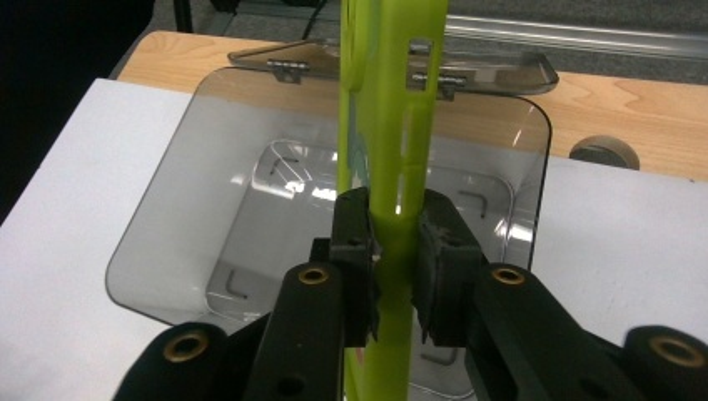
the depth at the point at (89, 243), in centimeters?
About 35.4 cm.
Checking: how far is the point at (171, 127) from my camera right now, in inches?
Somewhere near 15.1 in.
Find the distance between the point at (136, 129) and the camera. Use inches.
Maybe 15.6 in.
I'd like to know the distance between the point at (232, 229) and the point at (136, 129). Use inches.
Close to 7.2 in.
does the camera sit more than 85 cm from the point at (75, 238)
No
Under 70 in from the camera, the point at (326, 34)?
Yes
